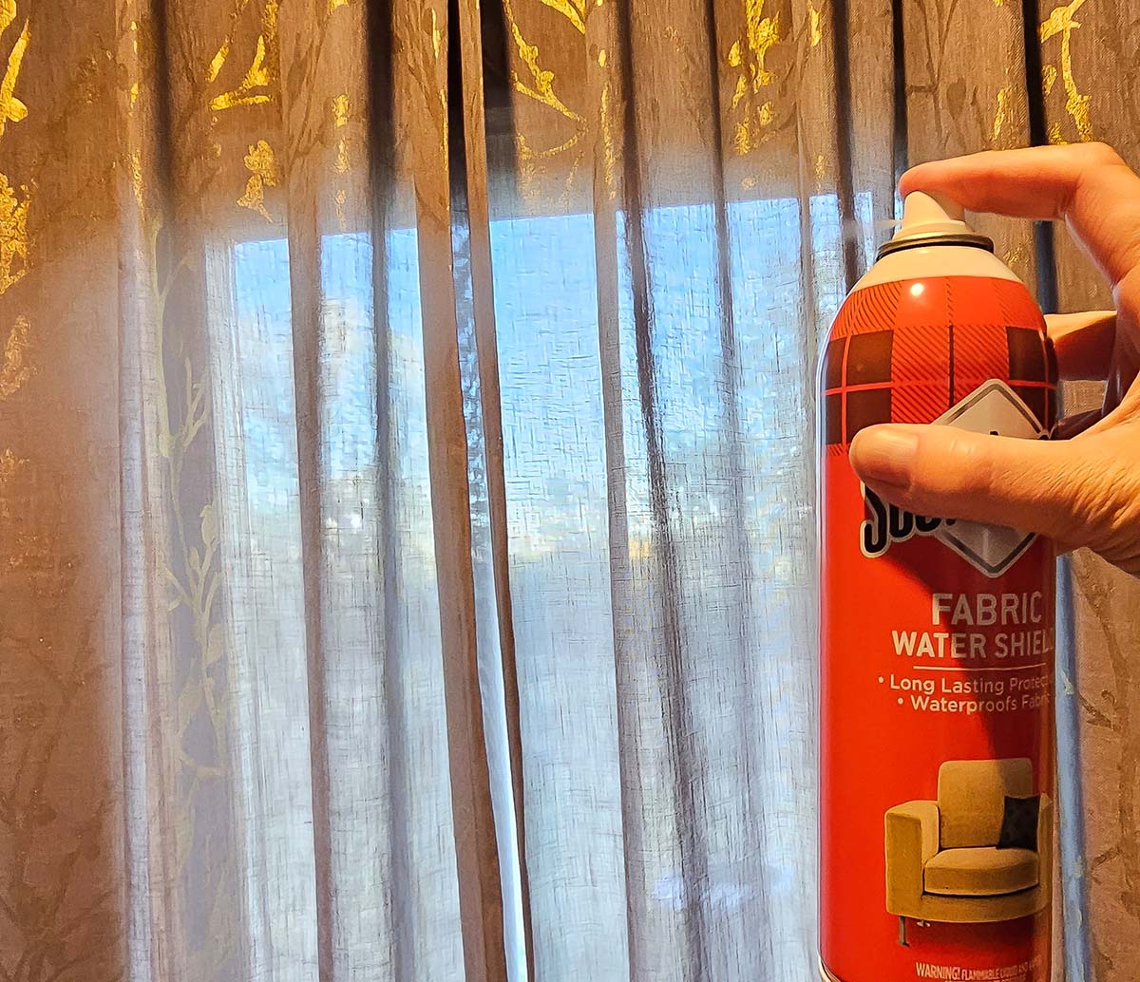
Comparing the white spray cap and the point at x=801, y=448, the more distant object is the point at x=801, y=448.
The camera sees the point at x=616, y=204 at a depth of 0.50 meters.
The point at x=1053, y=526 appears at a camera distance of 0.32 meters.
The camera's distance to the point at x=638, y=500 comes out to 0.50 meters.
